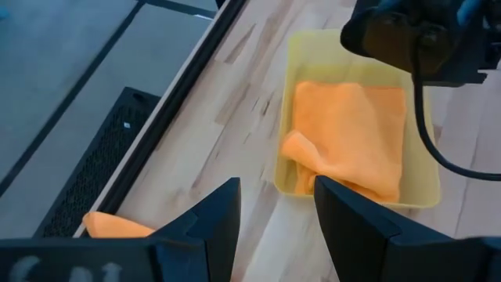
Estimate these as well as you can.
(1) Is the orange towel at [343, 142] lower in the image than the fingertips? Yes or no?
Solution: No.
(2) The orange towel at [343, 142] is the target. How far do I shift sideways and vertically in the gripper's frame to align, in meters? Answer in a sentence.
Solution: Move the gripper 0.108m right and 0.057m down.
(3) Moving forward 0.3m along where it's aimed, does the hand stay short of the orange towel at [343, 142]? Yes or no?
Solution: No
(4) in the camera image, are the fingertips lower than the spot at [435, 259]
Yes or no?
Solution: No.
